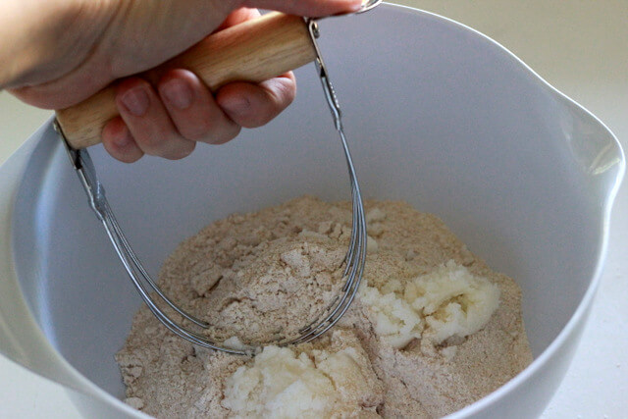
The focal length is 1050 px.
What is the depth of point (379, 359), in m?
0.421
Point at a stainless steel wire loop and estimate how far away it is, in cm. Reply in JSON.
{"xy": [158, 294], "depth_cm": 44.7}
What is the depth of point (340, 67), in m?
0.468
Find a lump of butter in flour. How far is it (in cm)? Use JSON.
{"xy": [432, 305], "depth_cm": 42.3}
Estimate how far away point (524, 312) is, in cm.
43.6
